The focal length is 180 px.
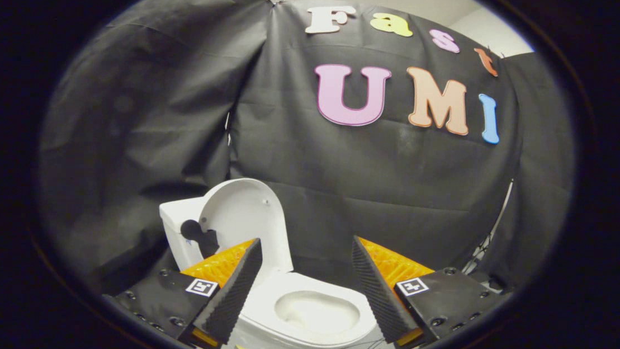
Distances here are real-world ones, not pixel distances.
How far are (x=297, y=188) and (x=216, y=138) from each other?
419 millimetres

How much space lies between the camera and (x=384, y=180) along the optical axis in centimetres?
66.4

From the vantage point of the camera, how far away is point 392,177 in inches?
25.84

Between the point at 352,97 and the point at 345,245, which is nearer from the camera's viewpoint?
the point at 352,97

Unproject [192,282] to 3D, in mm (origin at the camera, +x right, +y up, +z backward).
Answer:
(-63, -66, -64)

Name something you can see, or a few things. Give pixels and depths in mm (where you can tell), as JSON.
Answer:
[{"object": "toilet bowl", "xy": [316, 312]}, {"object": "tank", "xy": [176, 225], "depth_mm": 301}, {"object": "toilet lid", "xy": [245, 217], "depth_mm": 476}]

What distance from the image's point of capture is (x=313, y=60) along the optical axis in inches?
26.17

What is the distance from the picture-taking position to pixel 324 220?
74.3 cm

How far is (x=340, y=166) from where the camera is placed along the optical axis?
0.701m

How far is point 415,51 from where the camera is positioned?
0.539 meters

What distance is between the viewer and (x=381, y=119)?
636 mm

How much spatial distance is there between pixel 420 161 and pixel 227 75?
2.877ft

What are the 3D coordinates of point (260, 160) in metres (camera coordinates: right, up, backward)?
(-0.213, 0.070, -0.772)

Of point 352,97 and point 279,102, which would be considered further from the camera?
point 279,102

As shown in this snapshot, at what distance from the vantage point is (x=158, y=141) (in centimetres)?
45.1

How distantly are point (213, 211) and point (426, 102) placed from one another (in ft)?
2.716

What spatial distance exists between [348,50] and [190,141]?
2.555 ft

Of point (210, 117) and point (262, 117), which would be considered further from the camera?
point (262, 117)
